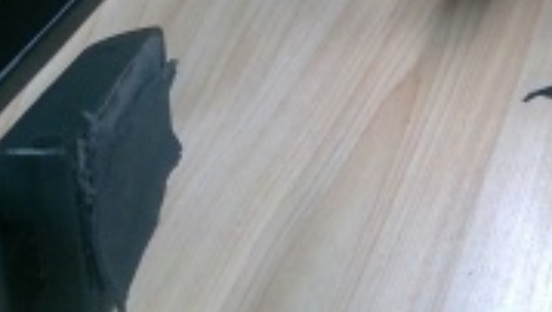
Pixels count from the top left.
Operator: Kindly provide the distance between the spot at pixel (525, 239) and the spot at pixel (192, 84). [cm] Digits only.
Robot: 13.2
Operator: Can you estimate how far the spot at pixel (242, 78) is from the spot at pixel (168, 7), in cm? Digits only.
Robot: 4.6
Operator: Of the spot at pixel (168, 7) and the spot at pixel (525, 239), which lies nearer to the camera?
Robot: spot at pixel (525, 239)
Operator: Is the camera more than 7 cm away from the spot at pixel (140, 54)? Reply YES or NO.
Robot: YES
